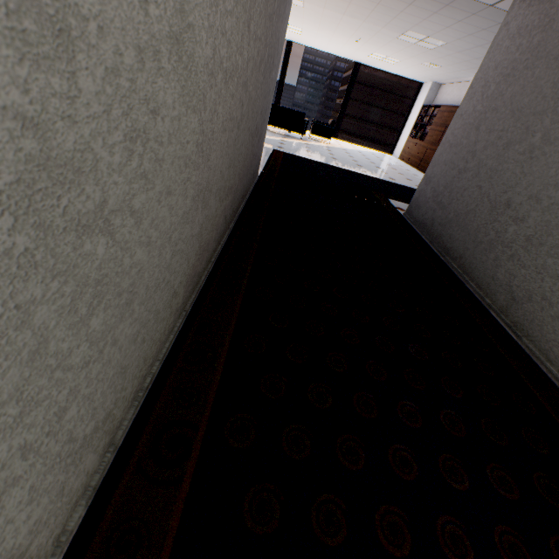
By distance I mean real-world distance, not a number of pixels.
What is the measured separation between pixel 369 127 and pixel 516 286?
234 ft

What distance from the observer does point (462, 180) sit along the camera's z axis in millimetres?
3133

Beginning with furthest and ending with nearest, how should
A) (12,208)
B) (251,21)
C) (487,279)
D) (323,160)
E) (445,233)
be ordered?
(323,160) > (445,233) > (487,279) > (251,21) > (12,208)

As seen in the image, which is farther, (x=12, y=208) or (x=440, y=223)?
(x=440, y=223)

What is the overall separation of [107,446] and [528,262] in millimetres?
2812

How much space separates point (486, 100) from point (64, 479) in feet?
14.4

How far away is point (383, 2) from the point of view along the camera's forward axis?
541 cm

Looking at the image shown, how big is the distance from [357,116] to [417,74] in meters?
58.6

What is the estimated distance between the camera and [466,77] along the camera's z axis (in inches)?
357

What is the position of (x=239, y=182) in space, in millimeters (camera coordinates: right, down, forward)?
(-330, -801, 2320)

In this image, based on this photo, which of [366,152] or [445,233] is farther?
[366,152]

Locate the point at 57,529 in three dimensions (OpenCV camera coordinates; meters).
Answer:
(-0.52, 0.58, 0.65)

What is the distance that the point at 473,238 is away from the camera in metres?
2.75

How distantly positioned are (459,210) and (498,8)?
13.3 ft

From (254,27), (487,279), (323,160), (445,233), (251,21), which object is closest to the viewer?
(251,21)

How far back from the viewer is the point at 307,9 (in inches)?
279

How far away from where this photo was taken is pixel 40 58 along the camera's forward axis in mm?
335

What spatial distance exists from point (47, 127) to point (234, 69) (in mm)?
1167

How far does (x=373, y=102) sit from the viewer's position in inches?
2346

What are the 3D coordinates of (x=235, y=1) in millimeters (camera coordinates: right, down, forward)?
(-163, -1028, 1033)

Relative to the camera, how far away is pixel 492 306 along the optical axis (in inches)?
92.4

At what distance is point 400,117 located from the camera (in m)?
60.8
